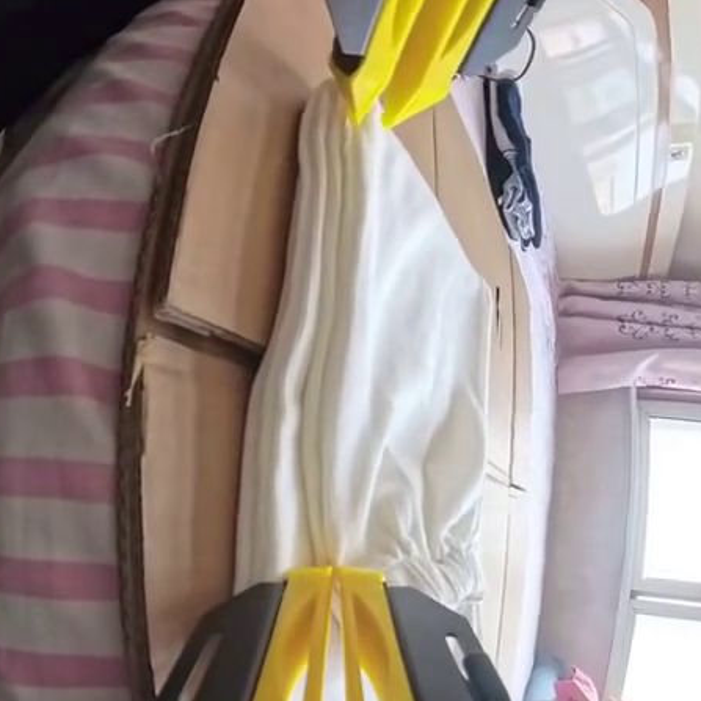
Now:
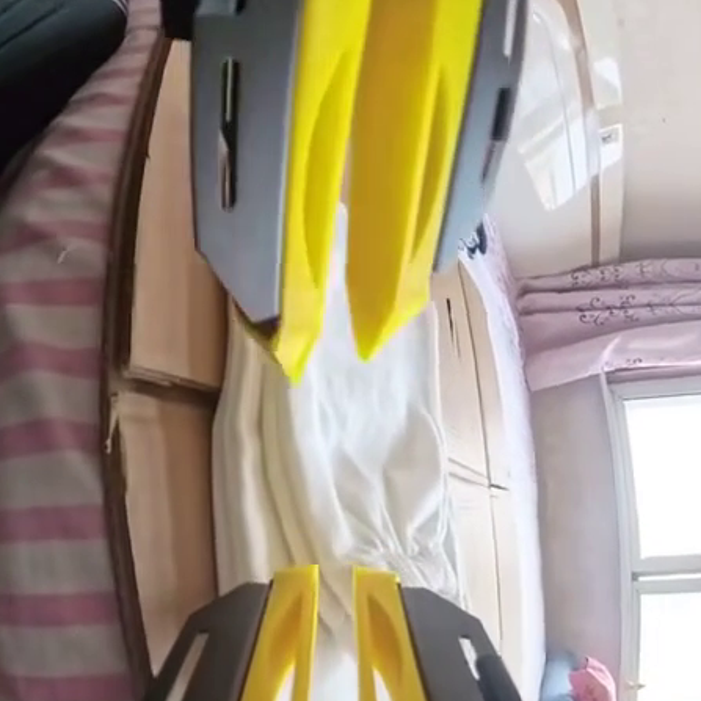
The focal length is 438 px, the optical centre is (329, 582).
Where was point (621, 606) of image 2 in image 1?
[616, 622]
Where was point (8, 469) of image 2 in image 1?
[9, 410]
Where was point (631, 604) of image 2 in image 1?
[625, 622]
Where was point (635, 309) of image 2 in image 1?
[676, 329]
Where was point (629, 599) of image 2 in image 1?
[625, 617]
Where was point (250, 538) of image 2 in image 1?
[278, 521]
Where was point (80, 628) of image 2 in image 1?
[74, 602]
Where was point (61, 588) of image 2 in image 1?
[56, 555]
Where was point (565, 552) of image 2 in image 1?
[568, 560]
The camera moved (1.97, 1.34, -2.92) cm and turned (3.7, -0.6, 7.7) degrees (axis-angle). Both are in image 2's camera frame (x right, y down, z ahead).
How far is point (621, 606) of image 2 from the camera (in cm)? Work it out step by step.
Match in image 1: (616, 622)
Lens distortion: too large to triangulate
Depth by eye ≈ 287.6 cm
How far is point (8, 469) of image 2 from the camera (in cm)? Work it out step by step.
Match in image 1: (9, 410)
Lens distortion: too large to triangulate
Depth by eye ≈ 21.1 cm
